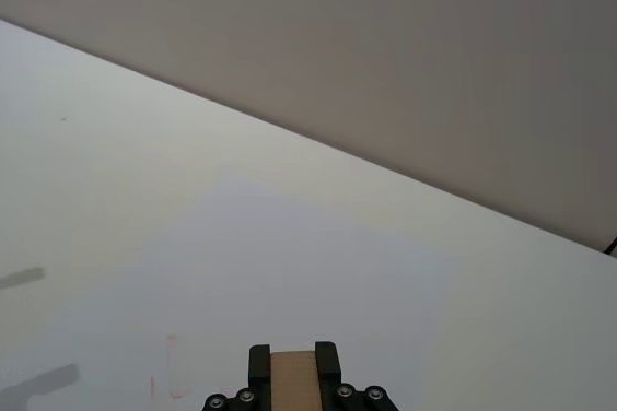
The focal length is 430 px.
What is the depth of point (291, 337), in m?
0.278
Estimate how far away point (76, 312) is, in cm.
26.5
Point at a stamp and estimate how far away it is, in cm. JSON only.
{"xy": [297, 398], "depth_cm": 15.4}
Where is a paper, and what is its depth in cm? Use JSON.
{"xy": [305, 268], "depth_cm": 32.7}
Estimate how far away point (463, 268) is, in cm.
35.1
